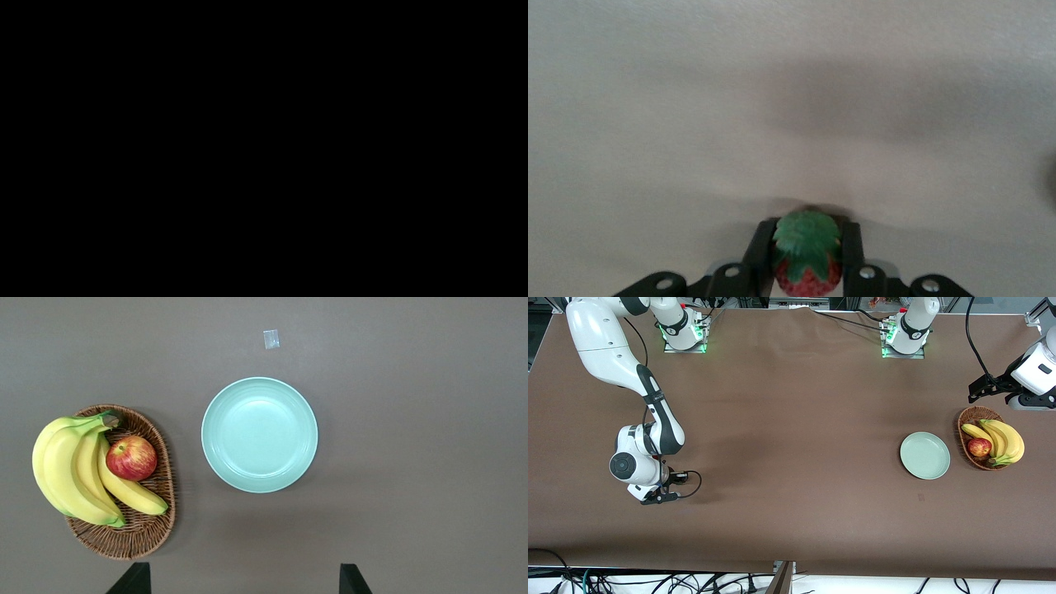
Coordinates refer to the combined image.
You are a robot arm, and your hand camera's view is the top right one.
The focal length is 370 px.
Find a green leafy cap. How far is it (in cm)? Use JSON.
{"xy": [809, 259], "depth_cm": 13.3}
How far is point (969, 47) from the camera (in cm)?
14.2
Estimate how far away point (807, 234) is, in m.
0.139
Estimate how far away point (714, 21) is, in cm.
14.0
